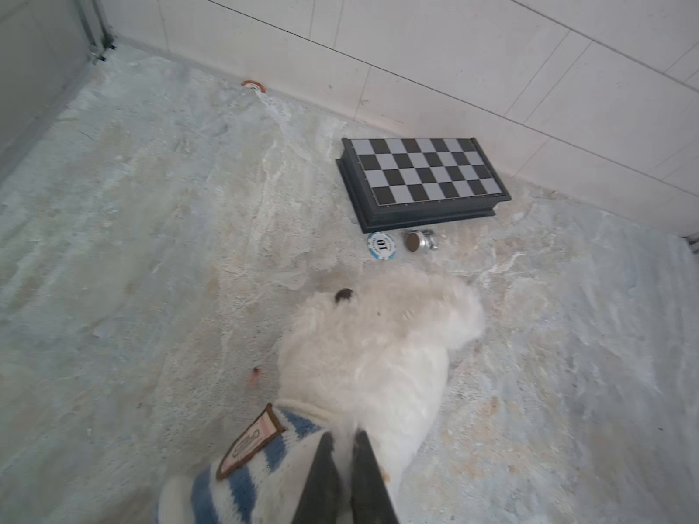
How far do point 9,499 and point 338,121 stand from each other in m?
0.53

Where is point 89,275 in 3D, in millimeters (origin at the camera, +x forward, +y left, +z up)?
(278, 252, -12)

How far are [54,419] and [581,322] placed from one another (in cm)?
62.7

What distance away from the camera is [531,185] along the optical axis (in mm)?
572

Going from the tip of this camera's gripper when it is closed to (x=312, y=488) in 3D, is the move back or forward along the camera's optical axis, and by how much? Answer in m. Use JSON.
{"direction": "back", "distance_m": 0.025}

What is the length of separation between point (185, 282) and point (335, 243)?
17.6 cm

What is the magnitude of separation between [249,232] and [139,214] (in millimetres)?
117

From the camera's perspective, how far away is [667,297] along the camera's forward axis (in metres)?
0.54

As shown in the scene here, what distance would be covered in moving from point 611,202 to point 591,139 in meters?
0.18

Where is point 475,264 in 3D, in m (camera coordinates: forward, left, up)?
(0.435, -0.184, -0.006)

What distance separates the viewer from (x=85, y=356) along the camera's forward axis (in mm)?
247

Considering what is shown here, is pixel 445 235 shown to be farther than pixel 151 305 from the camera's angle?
Yes

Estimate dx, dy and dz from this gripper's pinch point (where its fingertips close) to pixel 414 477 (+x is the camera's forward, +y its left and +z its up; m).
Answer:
(0.188, -0.067, -0.143)

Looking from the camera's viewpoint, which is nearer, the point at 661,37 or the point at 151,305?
the point at 151,305

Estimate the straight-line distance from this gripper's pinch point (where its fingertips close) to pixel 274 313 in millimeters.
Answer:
236

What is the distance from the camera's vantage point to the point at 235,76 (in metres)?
0.49

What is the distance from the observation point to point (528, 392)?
14.22 inches

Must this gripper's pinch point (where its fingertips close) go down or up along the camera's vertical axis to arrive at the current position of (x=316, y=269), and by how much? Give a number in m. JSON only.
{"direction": "up", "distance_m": 0.046}

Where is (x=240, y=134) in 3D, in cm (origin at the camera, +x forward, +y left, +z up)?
(41.7, 15.4, 16.5)

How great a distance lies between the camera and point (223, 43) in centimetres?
45.7

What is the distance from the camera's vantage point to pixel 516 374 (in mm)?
368

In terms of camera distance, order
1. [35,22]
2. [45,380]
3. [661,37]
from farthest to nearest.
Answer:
[661,37] > [35,22] > [45,380]

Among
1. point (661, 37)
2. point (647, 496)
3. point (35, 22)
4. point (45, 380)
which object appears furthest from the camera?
point (661, 37)

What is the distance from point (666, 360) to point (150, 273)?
0.73 m

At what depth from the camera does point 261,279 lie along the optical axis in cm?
32.7

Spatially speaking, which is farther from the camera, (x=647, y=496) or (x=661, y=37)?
(x=661, y=37)

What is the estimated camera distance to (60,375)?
0.23 metres
